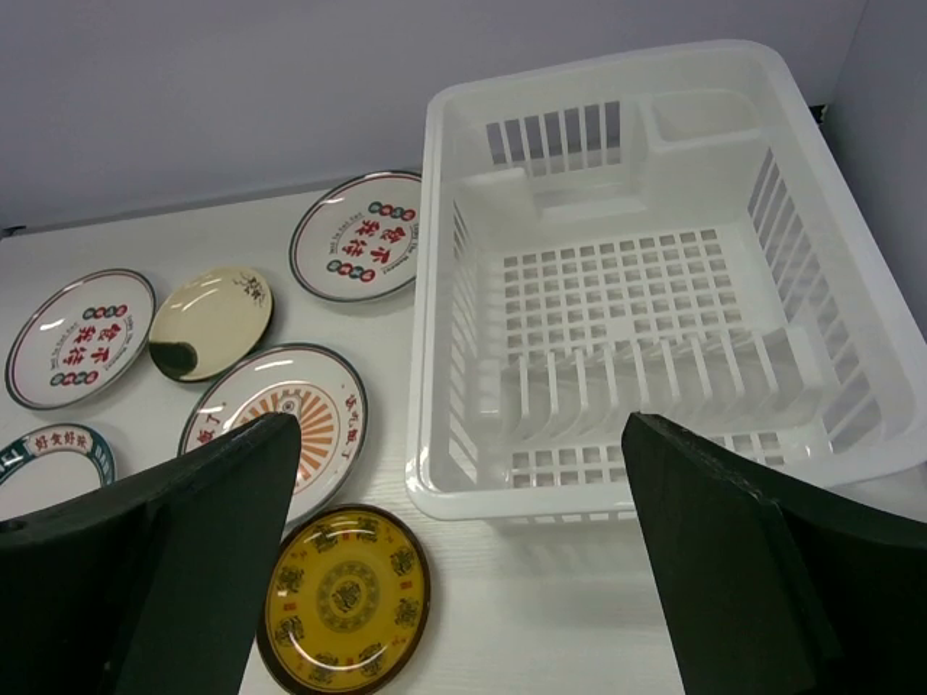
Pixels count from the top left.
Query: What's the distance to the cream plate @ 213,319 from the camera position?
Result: 657 mm
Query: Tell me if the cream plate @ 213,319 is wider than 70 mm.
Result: Yes
